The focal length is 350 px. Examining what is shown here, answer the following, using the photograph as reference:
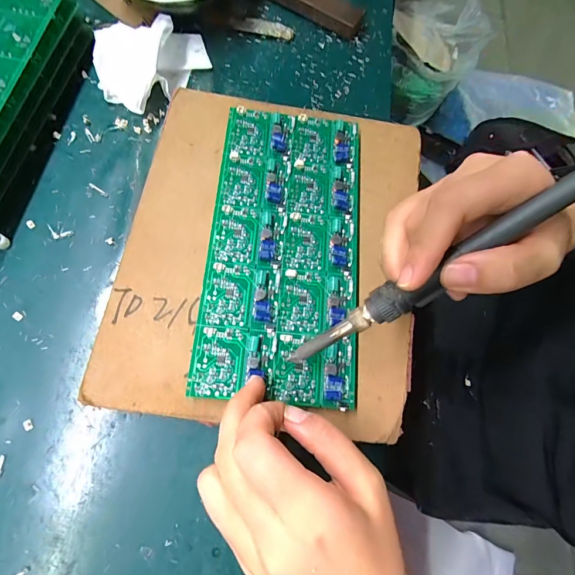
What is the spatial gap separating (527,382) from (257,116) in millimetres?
330

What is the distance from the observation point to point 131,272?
0.245 metres

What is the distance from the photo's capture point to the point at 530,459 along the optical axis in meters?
0.320

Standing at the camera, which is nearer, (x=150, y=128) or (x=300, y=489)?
(x=300, y=489)

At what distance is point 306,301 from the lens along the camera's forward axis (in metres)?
0.238

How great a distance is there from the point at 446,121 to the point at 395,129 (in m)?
0.592

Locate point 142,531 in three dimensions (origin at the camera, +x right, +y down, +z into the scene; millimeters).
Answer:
(-90, 152, 216)

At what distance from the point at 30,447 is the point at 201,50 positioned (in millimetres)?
357

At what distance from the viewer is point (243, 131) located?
276 millimetres

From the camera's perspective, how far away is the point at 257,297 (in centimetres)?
23.2

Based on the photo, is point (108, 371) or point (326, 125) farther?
point (326, 125)

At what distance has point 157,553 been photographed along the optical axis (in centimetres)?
21.4

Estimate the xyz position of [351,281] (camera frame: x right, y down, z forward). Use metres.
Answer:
(0.045, -0.004, 0.242)

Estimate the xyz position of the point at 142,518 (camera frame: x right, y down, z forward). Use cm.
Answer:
(-9.1, 14.5, 21.8)

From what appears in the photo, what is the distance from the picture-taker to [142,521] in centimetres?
21.8

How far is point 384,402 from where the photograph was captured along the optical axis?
0.769 ft

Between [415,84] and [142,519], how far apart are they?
740mm

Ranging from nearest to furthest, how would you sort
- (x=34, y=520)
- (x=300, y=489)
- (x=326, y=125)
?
1. (x=300, y=489)
2. (x=34, y=520)
3. (x=326, y=125)

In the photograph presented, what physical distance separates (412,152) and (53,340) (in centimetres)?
31.6

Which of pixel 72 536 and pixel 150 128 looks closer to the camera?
pixel 72 536

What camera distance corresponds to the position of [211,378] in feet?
0.720

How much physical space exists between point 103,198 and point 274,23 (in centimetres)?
25.2

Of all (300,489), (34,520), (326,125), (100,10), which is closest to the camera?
(300,489)
